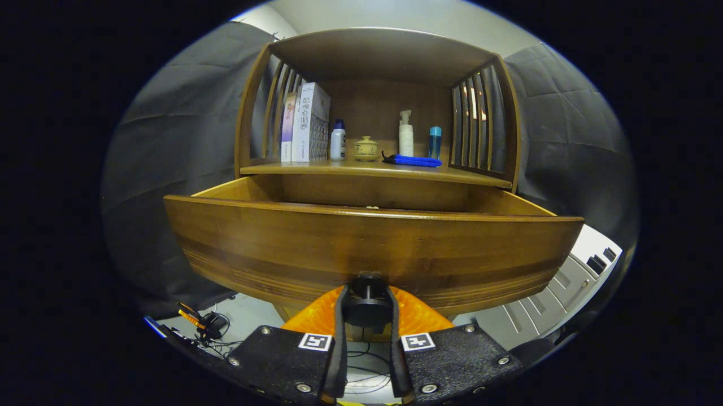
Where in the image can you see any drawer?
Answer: 373,247
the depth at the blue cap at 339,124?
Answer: Roughly 46.2 cm
